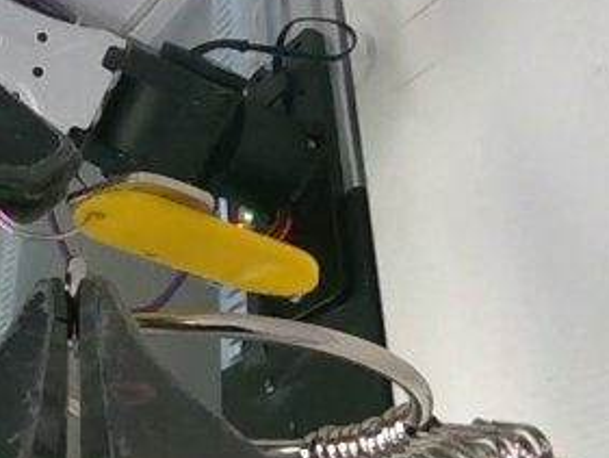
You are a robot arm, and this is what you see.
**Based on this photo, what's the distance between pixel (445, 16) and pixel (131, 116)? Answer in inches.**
7.1 in

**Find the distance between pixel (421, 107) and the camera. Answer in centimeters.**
52.6 cm

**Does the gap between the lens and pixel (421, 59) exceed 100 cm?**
no

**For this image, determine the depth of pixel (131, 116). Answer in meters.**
0.513 m

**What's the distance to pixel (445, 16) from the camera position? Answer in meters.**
0.535 m

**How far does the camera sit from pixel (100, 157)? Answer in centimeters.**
52.1 cm

